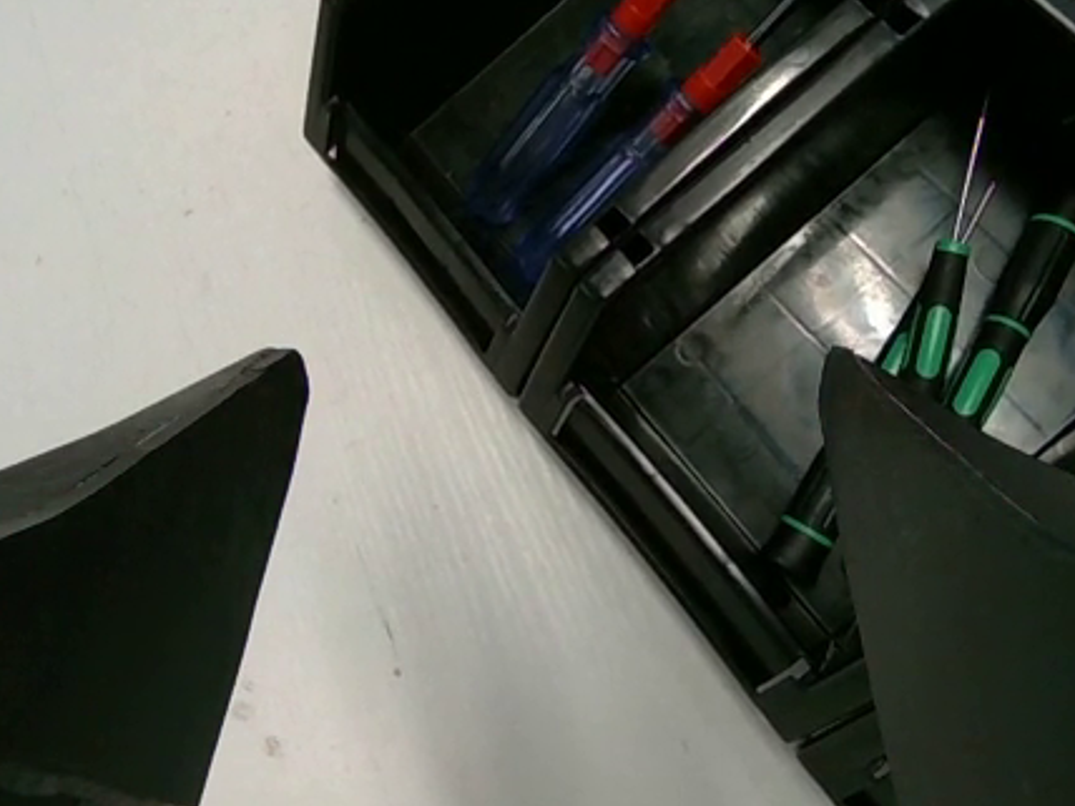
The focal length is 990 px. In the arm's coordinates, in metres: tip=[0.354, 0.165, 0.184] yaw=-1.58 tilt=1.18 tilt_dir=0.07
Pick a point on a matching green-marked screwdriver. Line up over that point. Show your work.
Matching green-marked screwdriver: pixel (1048, 247)
Where the gripper would land: (666, 461)
Offset right in the picture ≈ 0.110 m
Offset up in the picture ≈ 0.061 m
Picture right, in the arm's axes = (cos(yaw), sin(yaw)) = (cos(-1.58), sin(-1.58)) = (-0.009, -1.000)
Picture up, in the arm's axes = (-sin(yaw), cos(yaw)) = (1.000, -0.009)
Move = offset right × picture right + offset up × picture up = 0.110 × (-0.009, -1.000) + 0.061 × (1.000, -0.009) = (0.060, -0.111) m
New position = tip + move = (0.354, 0.165) + (0.060, -0.111) = (0.414, 0.054) m
Length of the move = √(0.060² + (-0.111)²) = 0.126 m
Lined up already (within 0.02 m)? 0.126 ≥ 0.02, so no
